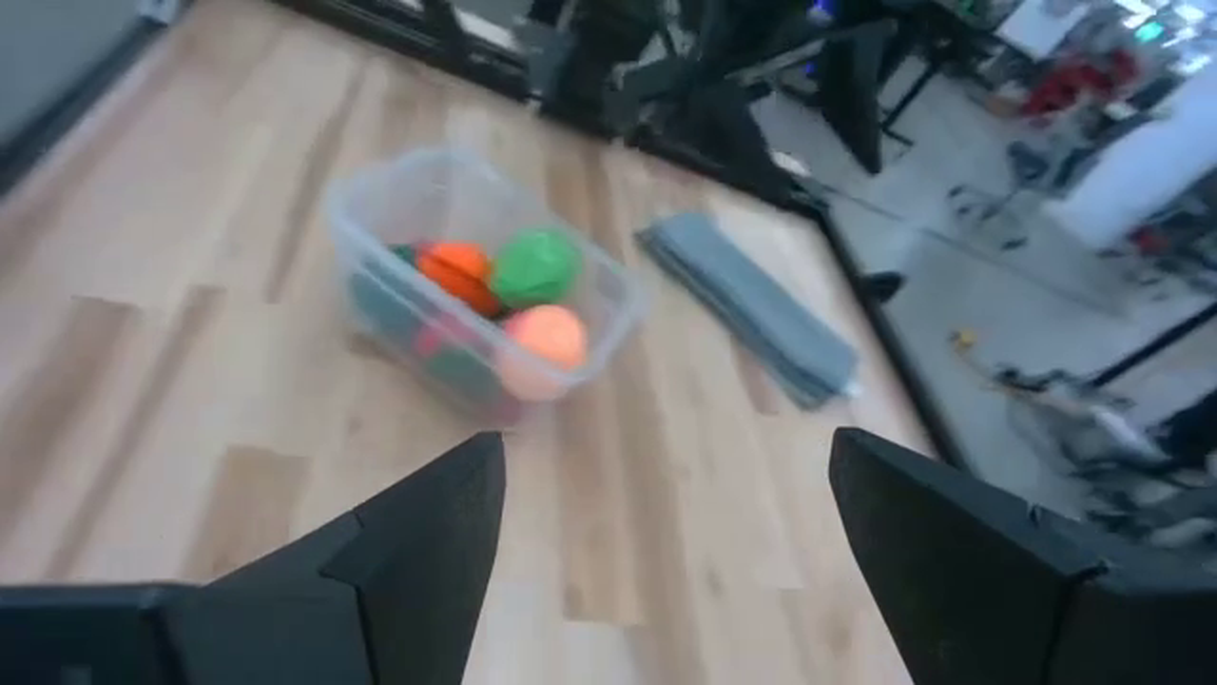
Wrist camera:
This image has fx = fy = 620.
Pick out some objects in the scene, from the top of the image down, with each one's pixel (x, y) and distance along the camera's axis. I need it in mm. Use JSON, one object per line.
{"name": "clear plastic container", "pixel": [438, 193], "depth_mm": 411}
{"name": "green ball", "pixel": [535, 267], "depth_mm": 362}
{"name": "orange plastic toy", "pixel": [463, 269], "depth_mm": 352}
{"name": "green ball", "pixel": [386, 314], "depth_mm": 351}
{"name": "orange ball", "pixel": [552, 333], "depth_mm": 343}
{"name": "gray folded cloth", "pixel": [807, 358], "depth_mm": 570}
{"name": "green ball", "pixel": [457, 368], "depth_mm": 355}

